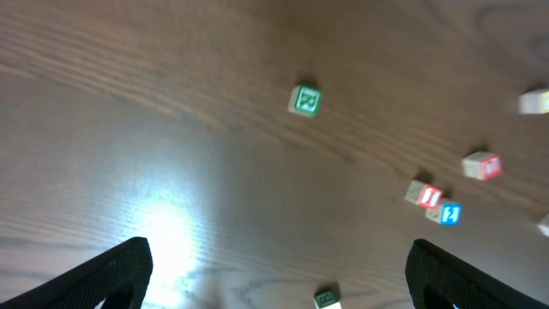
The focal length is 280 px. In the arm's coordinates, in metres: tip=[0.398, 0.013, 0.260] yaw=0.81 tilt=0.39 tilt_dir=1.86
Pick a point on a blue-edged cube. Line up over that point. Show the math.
Blue-edged cube: at (444, 214)
Spot straight below the gripper: (233, 155)
Gap right in the picture ≈ 0.293 m
Gap up in the picture ≈ -0.086 m
Picture right, in the arm's axes = (cos(yaw), sin(yaw)) = (cos(0.81), sin(0.81)) = (0.689, 0.724)
Picture up, in the arm's axes = (-sin(yaw), cos(yaw)) = (-0.724, 0.689)
Move = gap right × picture right + gap up × picture up = 0.293 × (0.689, 0.724) + (-0.086) × (-0.724, 0.689) = (0.264, 0.153) m
Target = tip + move = (0.398, 0.013) + (0.264, 0.153) = (0.662, 0.166) m
Distance to move = √(0.264² + 0.153²) = 0.305 m
Already lined up (within 0.02 m)? 0.305 ≥ 0.02, so no
